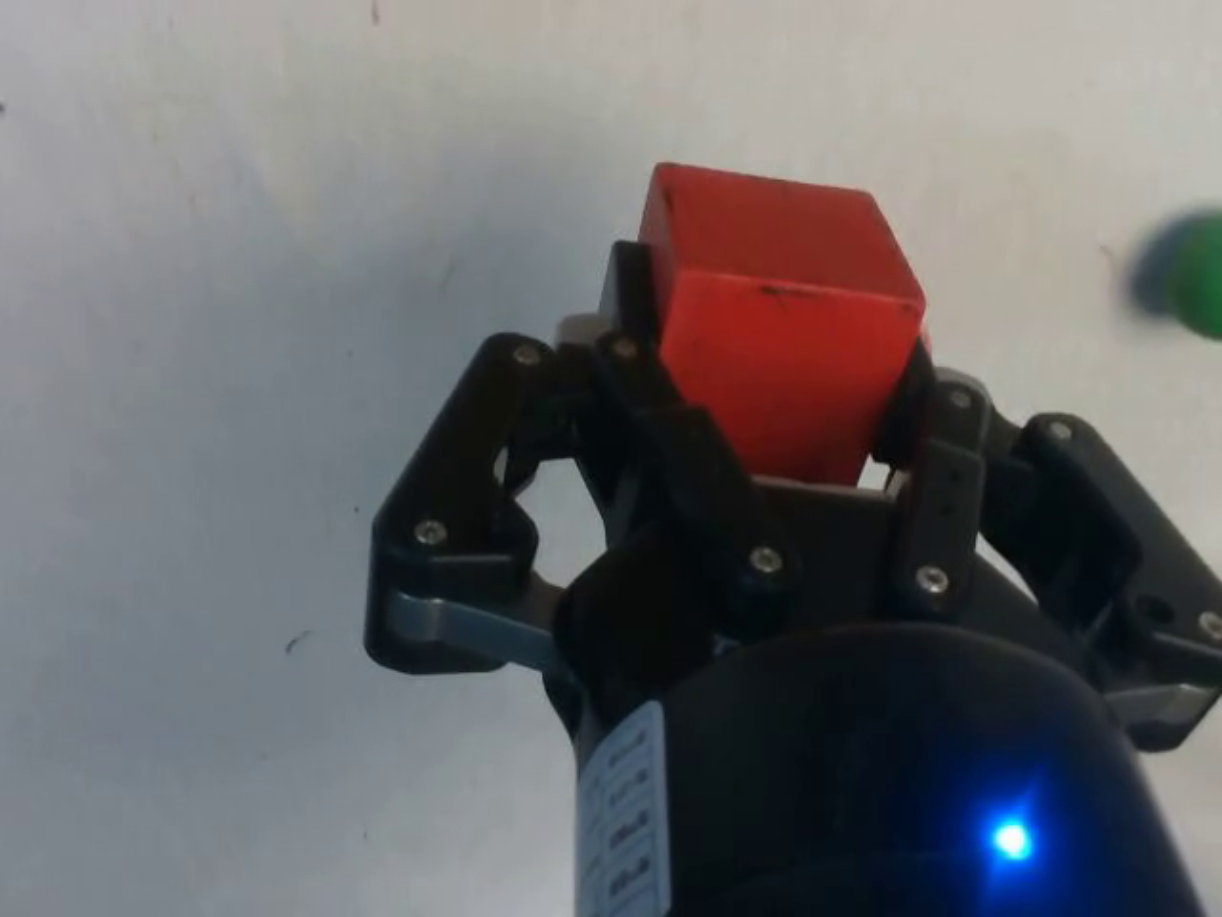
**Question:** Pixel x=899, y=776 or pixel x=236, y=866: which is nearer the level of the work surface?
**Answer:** pixel x=236, y=866

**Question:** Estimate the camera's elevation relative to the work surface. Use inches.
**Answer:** 14.2

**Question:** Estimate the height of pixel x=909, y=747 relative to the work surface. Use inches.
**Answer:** 11.3

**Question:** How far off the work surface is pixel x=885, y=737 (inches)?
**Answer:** 11.3

